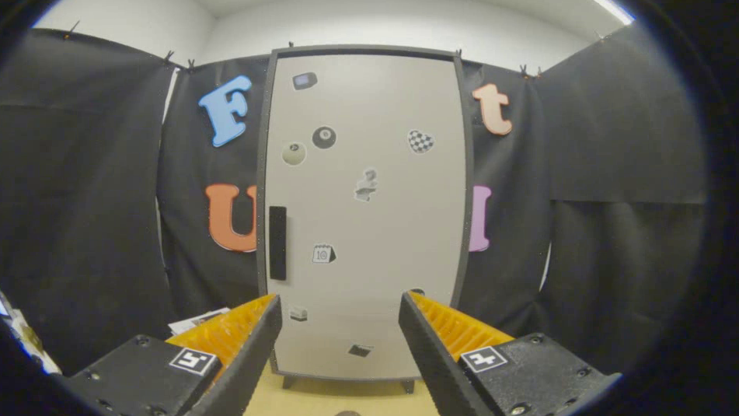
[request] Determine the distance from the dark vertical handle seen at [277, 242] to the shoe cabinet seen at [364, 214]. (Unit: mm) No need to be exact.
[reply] 162 millimeters
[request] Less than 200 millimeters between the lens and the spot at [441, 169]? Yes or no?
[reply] No
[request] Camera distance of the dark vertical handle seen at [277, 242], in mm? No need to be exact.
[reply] 421 millimeters
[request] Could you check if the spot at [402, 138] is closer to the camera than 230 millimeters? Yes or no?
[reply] No
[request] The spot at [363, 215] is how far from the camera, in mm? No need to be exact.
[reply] 434 millimeters
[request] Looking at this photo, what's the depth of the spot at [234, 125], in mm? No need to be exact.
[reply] 934 millimeters
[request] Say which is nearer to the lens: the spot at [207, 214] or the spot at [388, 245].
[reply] The spot at [388, 245]
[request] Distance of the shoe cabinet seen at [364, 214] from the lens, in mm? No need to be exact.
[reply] 434 millimeters
